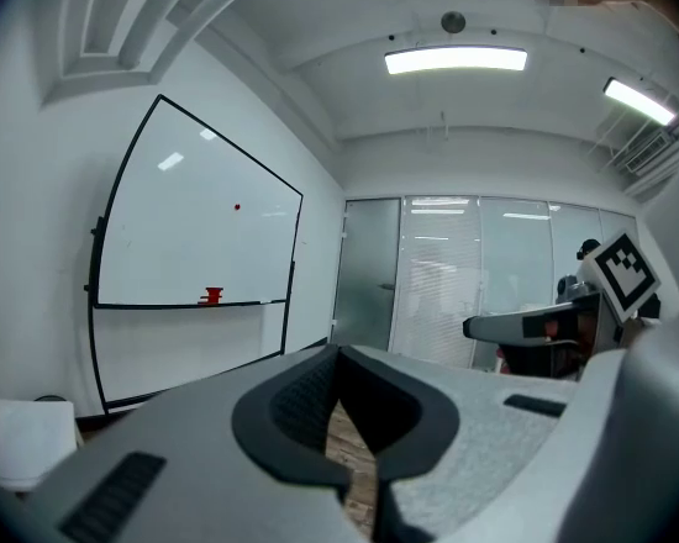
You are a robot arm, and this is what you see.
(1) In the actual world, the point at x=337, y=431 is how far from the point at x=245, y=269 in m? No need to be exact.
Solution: Approximately 1.3 meters.
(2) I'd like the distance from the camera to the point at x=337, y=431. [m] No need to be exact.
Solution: Approximately 1.1 meters.
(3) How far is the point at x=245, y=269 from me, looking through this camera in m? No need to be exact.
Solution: Approximately 1.0 meters.
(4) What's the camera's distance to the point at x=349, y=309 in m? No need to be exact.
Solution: Approximately 2.8 meters.
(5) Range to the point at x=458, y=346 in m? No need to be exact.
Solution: Approximately 2.1 meters.
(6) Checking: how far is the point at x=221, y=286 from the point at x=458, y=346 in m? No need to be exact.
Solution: Approximately 2.6 meters.
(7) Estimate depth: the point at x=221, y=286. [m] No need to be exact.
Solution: Approximately 0.9 meters.
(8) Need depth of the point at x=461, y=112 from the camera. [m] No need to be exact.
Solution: Approximately 1.8 meters.
